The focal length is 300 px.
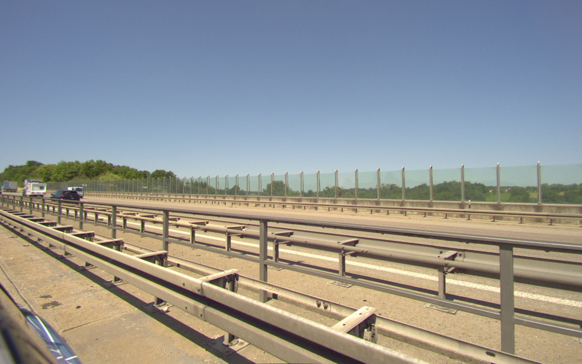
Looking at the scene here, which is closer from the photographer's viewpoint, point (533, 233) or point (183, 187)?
point (533, 233)

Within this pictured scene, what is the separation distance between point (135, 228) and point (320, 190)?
19360 mm

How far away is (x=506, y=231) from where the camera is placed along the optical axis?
13.7 metres

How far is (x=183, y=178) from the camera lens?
44.1 meters

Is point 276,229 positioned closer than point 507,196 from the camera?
Yes

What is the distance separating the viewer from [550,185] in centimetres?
1753

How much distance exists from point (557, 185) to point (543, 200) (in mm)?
1049

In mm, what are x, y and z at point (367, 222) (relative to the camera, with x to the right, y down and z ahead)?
(4738, 2337, 17613)

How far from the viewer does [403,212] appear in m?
22.7

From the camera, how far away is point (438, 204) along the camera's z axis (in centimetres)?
2125

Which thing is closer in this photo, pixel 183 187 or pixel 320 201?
pixel 320 201

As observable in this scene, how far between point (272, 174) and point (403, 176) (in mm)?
14005

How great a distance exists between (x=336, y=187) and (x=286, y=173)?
6.21 meters

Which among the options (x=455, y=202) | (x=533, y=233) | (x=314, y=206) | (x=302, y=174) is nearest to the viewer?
(x=533, y=233)

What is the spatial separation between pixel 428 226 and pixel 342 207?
9.62m

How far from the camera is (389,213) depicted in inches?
923

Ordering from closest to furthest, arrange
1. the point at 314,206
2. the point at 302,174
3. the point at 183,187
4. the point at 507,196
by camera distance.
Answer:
the point at 507,196, the point at 314,206, the point at 302,174, the point at 183,187

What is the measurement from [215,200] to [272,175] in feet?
28.6

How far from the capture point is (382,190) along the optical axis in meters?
24.2

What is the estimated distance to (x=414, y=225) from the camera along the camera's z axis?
16.1 meters

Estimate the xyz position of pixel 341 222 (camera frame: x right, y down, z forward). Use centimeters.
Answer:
(301, 224, 1667)

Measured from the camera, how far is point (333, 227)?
13736 millimetres

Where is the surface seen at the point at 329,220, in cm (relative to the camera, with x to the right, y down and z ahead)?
(254, 230, 1790)
